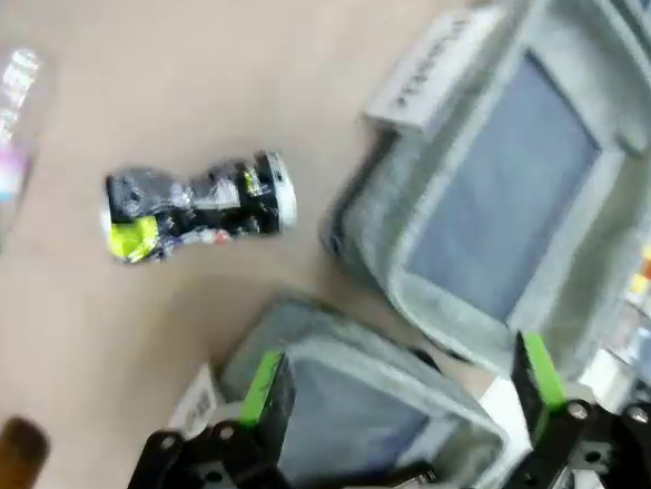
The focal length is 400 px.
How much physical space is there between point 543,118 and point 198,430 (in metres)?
0.398

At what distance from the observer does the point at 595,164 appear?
34.9cm

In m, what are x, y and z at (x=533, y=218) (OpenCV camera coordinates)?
(0.195, -0.024, 0.344)

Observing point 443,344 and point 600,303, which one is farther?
point 600,303

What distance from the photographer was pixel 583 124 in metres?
0.340

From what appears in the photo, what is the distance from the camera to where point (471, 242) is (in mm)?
337

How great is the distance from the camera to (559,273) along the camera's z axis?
13.52 inches

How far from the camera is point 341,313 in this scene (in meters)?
0.331

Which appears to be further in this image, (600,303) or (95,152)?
(600,303)

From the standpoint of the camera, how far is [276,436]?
115 mm

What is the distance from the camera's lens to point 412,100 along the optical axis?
257mm

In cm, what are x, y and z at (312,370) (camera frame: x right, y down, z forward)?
(-1.1, 10.6, 32.8)

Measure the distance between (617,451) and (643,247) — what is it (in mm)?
298

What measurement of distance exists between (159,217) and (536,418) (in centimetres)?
23.8

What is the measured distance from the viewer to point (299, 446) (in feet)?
1.118

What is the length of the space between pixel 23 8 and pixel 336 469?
0.508m

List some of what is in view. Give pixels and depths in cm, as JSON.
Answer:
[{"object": "black can", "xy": [194, 205], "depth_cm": 25.1}]

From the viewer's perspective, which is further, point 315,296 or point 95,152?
point 315,296
